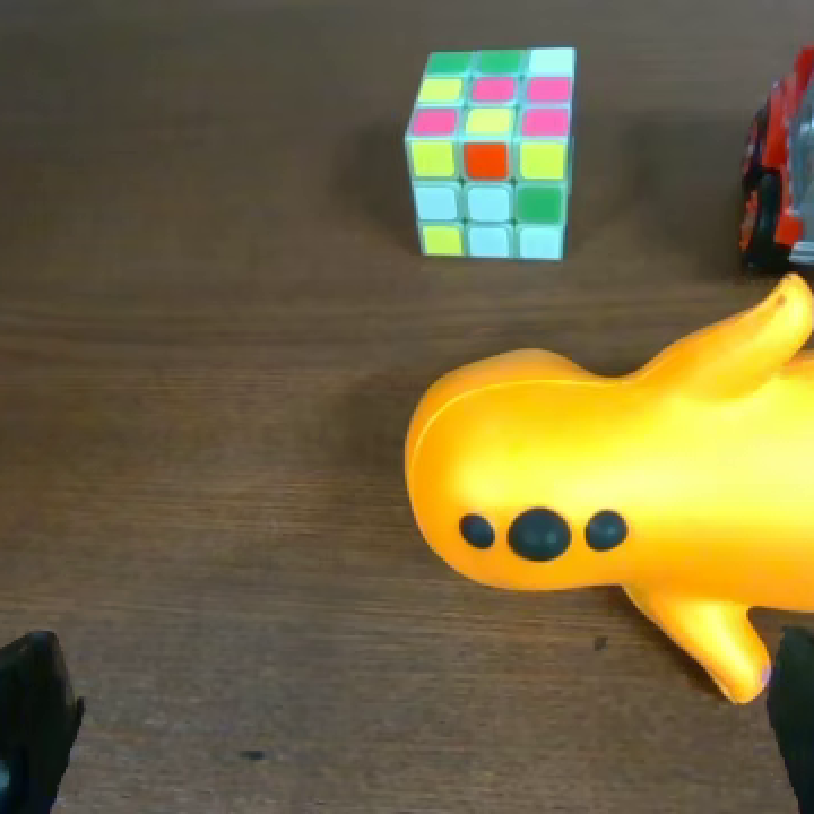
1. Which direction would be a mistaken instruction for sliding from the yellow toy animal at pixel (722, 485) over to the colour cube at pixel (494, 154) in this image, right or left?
Right
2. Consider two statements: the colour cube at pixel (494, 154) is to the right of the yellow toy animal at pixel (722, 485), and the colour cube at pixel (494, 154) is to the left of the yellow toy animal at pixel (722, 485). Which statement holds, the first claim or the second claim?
The second claim
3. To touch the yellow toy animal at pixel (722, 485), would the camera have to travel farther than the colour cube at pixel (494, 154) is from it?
No
